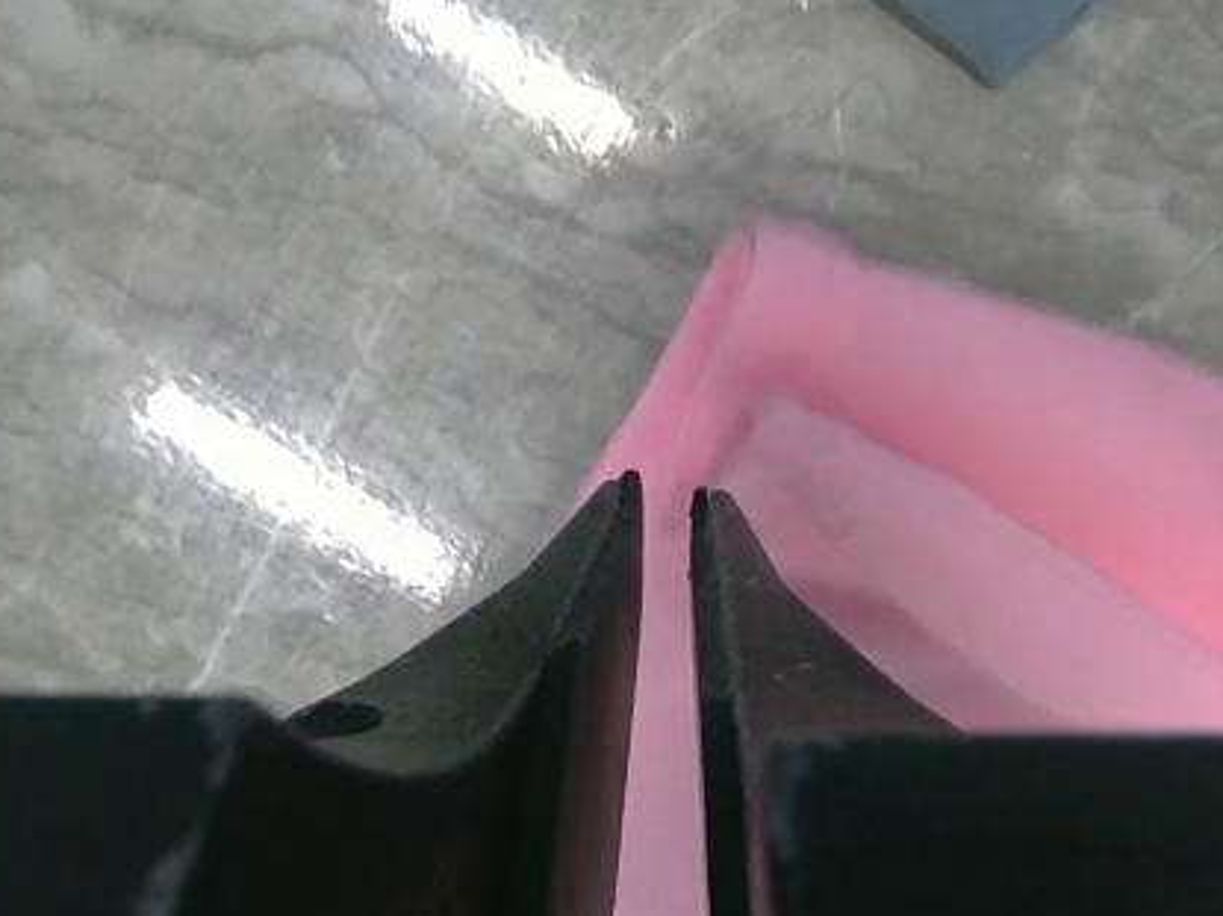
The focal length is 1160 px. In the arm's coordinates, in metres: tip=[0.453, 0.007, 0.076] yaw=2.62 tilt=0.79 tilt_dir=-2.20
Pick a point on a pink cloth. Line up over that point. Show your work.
Pink cloth: at (1053, 522)
Where the gripper would land: (648, 447)
Offset right in the image ≈ 0.072 m
Offset up in the image ≈ -0.014 m
Image right, in the arm's axes = (cos(yaw), sin(yaw)) = (cos(2.62), sin(2.62)) = (-0.867, 0.498)
Image up, in the arm's axes = (-sin(yaw), cos(yaw)) = (-0.498, -0.867)
Move = offset right * image right + offset up * image up = 0.072 * (-0.867, 0.498) + (-0.014) * (-0.498, -0.867) = (-0.055, 0.048) m
New position = tip + move = (0.453, 0.007) + (-0.055, 0.048) = (0.398, 0.055) m
Length of the move = sqrt((-0.055)^2 + 0.048^2) = 0.073 m
Lined up before the move (within 0.02 m)? 0.073 >= 0.02, so no
